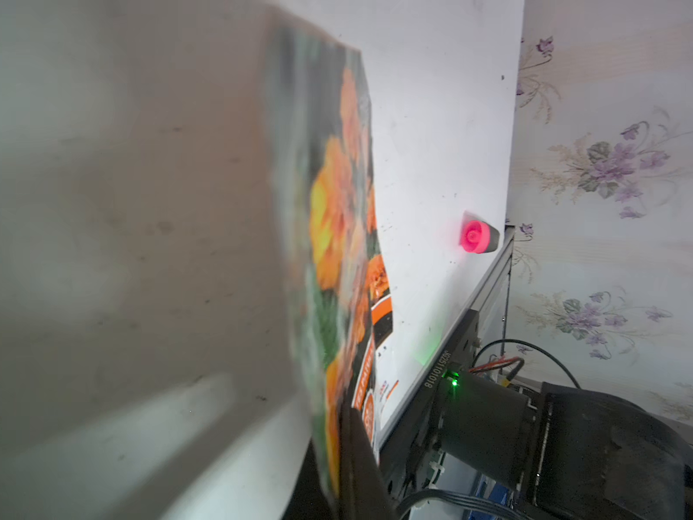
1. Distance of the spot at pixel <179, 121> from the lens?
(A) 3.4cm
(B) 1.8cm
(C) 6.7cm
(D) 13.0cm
C
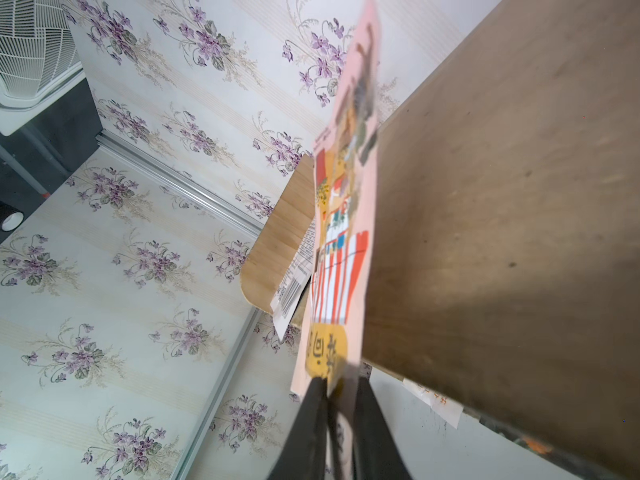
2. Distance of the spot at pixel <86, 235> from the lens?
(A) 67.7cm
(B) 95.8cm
A
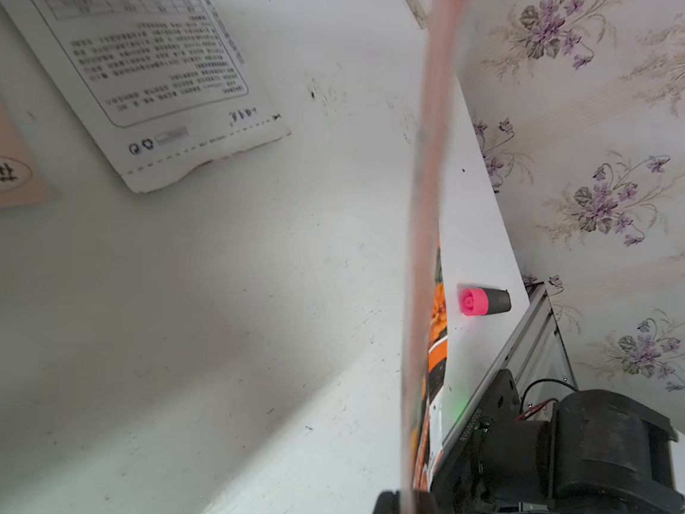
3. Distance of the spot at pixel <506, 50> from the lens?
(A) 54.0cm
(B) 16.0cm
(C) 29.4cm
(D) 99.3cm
A
